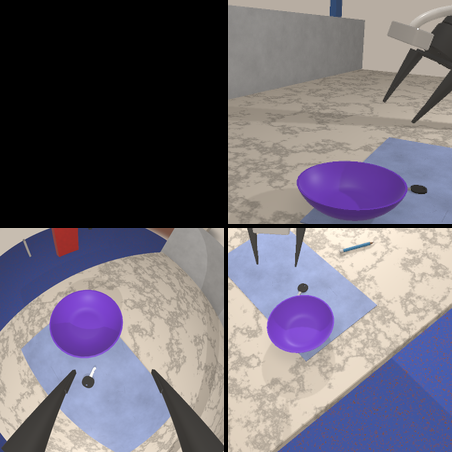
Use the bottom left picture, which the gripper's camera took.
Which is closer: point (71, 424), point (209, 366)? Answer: Point (71, 424).
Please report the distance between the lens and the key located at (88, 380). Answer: 20.3 centimeters.
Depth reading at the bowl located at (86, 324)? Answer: 22.9 centimeters.
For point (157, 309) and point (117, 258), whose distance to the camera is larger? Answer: Point (117, 258).
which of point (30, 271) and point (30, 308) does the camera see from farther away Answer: Point (30, 271).
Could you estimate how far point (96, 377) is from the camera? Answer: 20.9 centimeters.
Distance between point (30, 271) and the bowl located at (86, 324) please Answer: 176.7 centimeters.
